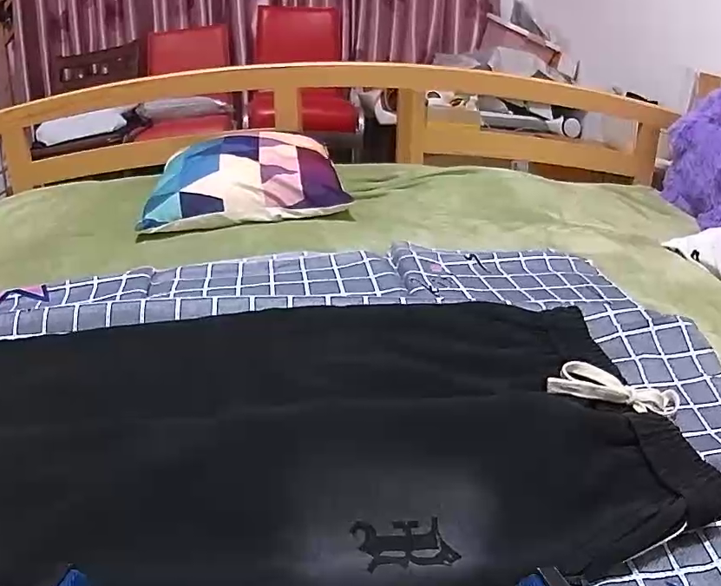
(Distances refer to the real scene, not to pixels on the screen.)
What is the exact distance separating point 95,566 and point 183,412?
0.170 metres

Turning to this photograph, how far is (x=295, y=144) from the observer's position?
40.91 inches

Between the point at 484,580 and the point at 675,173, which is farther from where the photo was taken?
the point at 675,173

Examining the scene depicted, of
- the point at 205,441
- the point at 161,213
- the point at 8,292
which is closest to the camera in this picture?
the point at 205,441

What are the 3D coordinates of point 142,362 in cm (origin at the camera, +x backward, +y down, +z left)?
(-50.8, 6.4, 21.9)

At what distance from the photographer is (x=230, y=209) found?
0.882 meters

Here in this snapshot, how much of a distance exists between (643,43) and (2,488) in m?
2.075

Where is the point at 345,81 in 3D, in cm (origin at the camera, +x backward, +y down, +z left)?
(-113.9, -47.8, 2.2)

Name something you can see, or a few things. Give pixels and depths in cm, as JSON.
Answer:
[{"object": "printed logo", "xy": [406, 543], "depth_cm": 32.9}, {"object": "white drawstring", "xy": [614, 391], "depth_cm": 45.4}]

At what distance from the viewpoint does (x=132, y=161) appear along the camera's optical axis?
3.812ft

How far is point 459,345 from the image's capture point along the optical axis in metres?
0.539

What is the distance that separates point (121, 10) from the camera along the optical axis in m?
2.077

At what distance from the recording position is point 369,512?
1.144ft

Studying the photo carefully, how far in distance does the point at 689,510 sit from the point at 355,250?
0.582m

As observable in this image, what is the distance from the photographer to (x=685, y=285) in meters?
0.823

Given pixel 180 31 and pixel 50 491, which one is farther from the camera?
pixel 180 31

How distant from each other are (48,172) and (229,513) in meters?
1.132

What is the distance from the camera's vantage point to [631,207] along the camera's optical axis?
116.4cm
